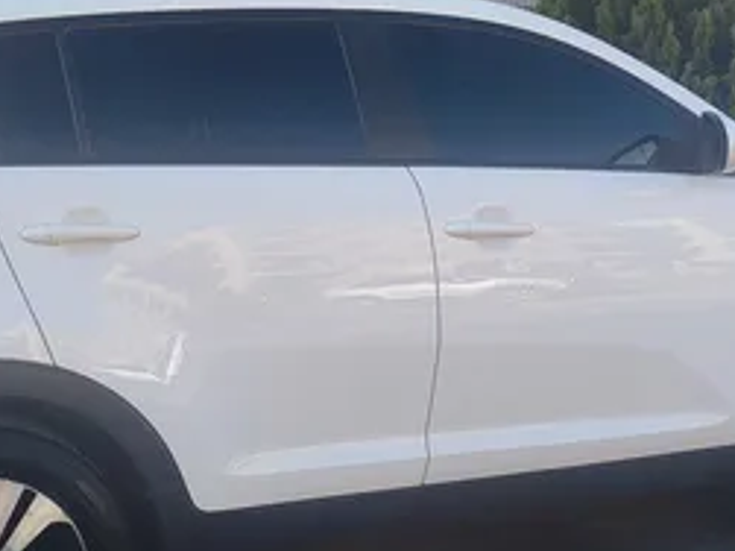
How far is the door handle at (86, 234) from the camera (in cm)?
267.7
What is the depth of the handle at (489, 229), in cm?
314.7
